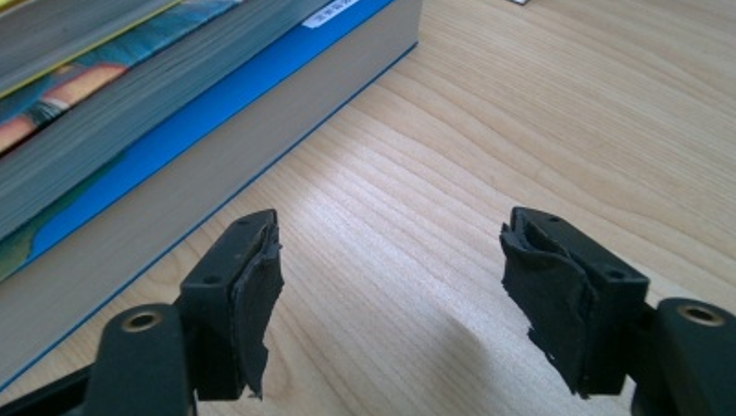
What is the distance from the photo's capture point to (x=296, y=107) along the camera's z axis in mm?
147

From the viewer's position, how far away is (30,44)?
0.308 feet

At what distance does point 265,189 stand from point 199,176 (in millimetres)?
27

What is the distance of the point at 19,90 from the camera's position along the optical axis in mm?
97

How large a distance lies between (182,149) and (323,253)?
0.175 feet

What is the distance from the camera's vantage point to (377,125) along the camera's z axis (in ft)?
0.551

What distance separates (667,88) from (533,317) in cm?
17.0

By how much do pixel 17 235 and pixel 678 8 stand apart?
32.4 cm

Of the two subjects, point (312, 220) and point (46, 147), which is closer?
point (46, 147)

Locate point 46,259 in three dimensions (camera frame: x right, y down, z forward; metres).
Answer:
(-0.078, 0.012, 0.095)

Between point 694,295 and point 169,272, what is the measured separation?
16.8 cm

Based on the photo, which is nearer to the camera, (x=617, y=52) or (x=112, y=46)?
(x=112, y=46)

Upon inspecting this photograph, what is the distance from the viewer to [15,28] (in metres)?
0.090

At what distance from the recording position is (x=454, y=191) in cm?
15.0

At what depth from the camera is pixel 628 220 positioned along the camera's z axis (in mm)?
145

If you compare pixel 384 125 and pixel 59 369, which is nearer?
pixel 59 369

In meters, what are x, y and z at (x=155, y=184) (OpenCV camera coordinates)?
(-0.060, -0.007, 0.111)

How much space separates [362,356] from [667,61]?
21.2 cm

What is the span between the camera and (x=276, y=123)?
0.142 metres

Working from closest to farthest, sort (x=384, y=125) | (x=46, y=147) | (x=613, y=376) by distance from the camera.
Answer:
(x=613, y=376), (x=46, y=147), (x=384, y=125)

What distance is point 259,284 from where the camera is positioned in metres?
0.076

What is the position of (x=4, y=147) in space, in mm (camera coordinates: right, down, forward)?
(-80, -13, 85)

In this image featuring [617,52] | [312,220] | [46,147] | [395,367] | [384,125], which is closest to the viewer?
[46,147]
